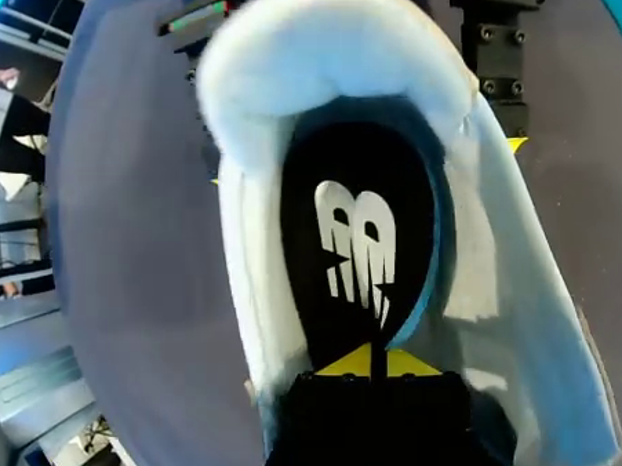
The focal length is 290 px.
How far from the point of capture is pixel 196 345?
18.7 centimetres

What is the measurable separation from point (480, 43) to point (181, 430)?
13.38 inches

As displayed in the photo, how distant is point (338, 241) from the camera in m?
0.11

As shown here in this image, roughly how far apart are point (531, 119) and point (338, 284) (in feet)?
0.44

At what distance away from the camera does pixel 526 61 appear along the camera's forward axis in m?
0.11

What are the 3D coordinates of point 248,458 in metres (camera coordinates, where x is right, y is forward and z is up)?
(-0.066, 0.187, -0.185)

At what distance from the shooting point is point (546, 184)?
11.4cm

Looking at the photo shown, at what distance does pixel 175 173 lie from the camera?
0.601 feet

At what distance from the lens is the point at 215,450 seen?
19.8cm

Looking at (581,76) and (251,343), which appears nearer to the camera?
(251,343)

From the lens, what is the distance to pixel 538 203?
117mm

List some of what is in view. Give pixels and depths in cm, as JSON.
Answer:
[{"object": "black insole", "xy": [362, 246], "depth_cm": 10.8}]

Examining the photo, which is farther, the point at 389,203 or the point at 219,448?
the point at 219,448

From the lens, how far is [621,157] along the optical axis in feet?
0.31

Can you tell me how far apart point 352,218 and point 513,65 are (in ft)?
0.28

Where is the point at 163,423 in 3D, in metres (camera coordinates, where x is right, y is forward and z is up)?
(-0.162, 0.217, -0.182)

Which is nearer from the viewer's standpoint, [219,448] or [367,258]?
[367,258]

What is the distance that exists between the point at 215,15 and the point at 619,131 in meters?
0.22
